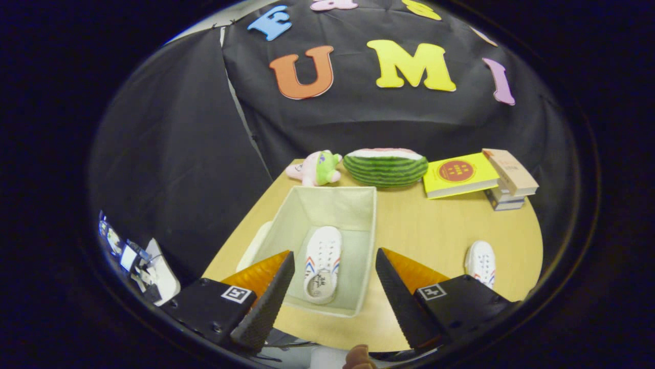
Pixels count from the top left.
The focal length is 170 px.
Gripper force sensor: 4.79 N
(1) distance from camera to pixel 329,237, in inches?
Solution: 15.7
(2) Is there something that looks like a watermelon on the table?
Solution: Yes, there is.
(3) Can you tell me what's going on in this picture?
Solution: A gripper is held over a wooden table with a pair of shoes, one of them in a pale bin, along with books and soft toys, in front of a black cloth decorated with letters.
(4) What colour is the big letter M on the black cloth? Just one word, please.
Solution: Yellow
(5) Is the gap between the camera and the point located at 353,205 smaller than 30 inches? Return a boolean.
Solution: true
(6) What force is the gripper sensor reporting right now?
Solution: 4.79 N
(7) Estimate the camera's range to pixel 222,137. Give it in inches.
Solution: 29.4
